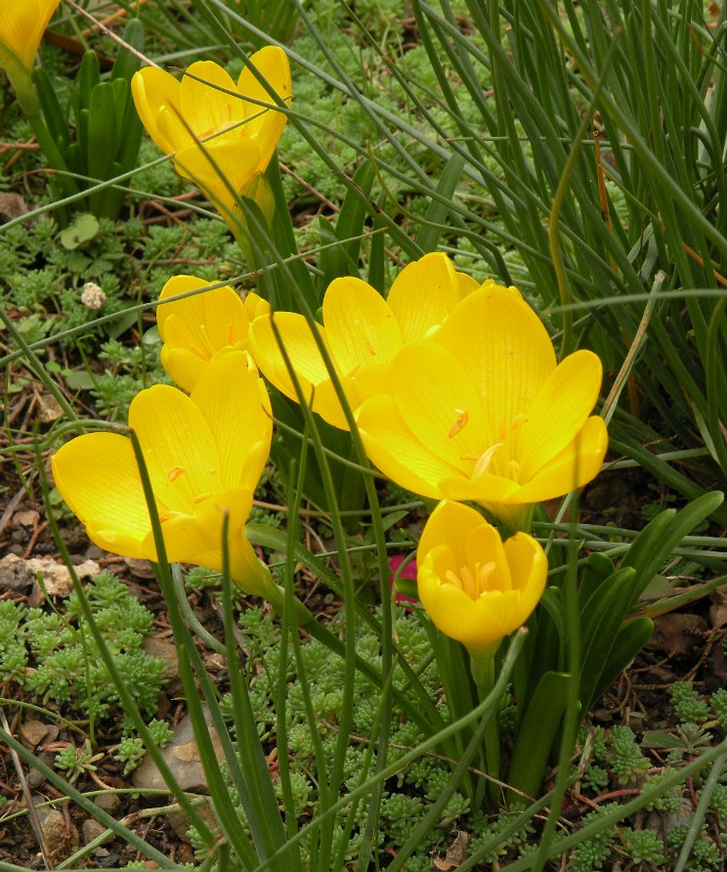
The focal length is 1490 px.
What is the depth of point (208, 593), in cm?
50.6
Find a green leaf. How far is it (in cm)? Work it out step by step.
Pixel: (537, 735)
Edges: (516, 801), (558, 673)
Apparent span = √((558 - 516)² + (801 - 673)²) = 135 px
Physical span ≈ 3.5 cm
Depth = focal length × physical span / apparent span = 1490 × 3.5 / 135 = 38.6 cm
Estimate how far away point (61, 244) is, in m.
0.619
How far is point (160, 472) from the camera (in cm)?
35.9
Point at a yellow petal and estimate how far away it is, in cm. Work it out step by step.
Pixel: (500, 352)
Edges: (481, 287), (518, 414)
Apparent span = √((518 - 481)² + (414 - 287)²) = 132 px
Physical span ≈ 3.1 cm
Depth = focal length × physical span / apparent span = 1490 × 3.1 / 132 = 35.0 cm
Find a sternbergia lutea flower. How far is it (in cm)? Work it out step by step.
Pixel: (181, 472)
Edges: (93, 541), (269, 404)
Apparent span = √((269 - 93)² + (541 - 404)²) = 223 px
Physical span ≈ 5.3 cm
Depth = focal length × physical span / apparent span = 1490 × 5.3 / 223 = 35.4 cm
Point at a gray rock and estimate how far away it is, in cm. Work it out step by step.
Pixel: (180, 761)
Edges: (140, 788), (216, 732)
Apparent span = √((216 - 140)² + (788 - 732)²) = 94 px
Physical span ≈ 2.9 cm
Depth = focal length × physical span / apparent span = 1490 × 2.9 / 94 = 46.0 cm
